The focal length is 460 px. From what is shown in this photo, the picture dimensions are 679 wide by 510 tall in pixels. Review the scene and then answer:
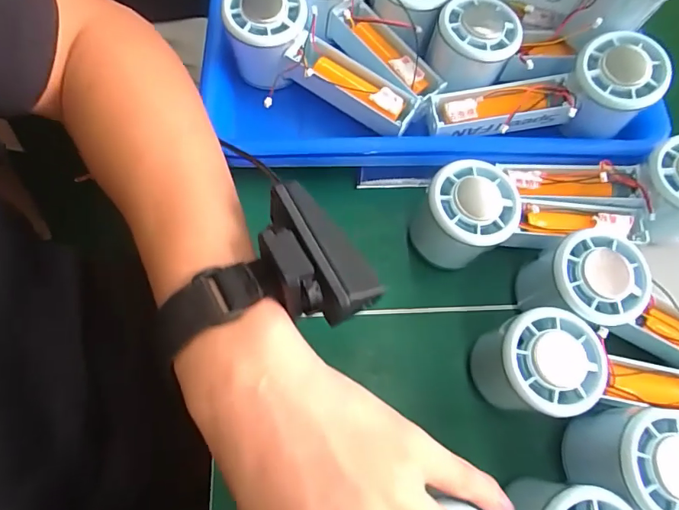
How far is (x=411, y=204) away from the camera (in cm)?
34.8

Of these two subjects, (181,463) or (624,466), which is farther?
(181,463)

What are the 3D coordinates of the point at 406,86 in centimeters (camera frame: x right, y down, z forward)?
(4.8, -12.0, 32.7)

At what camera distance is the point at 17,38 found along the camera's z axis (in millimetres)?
228

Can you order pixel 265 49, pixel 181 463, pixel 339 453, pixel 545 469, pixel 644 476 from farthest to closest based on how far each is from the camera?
pixel 181 463 > pixel 265 49 > pixel 545 469 > pixel 644 476 > pixel 339 453

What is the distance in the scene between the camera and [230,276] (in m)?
0.21

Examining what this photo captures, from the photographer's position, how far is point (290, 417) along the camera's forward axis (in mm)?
189

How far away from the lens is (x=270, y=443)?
186 mm

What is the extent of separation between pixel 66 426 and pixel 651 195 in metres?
0.44

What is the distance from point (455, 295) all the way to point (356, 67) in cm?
17.6

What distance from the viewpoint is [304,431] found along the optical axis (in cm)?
18.7

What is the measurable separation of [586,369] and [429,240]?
124 millimetres

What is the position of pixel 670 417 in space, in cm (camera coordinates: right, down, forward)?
(17.2, 8.4, 23.9)

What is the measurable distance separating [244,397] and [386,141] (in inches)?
8.01

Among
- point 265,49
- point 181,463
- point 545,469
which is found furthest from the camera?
point 181,463

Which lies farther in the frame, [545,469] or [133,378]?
[133,378]

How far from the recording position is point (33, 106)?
253 millimetres

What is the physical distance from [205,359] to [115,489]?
241 mm

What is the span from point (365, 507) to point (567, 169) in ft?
0.85

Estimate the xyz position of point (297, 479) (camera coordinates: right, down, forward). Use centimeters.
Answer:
(-1.7, 8.9, 18.2)

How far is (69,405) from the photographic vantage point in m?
0.34

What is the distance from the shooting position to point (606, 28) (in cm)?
30.7
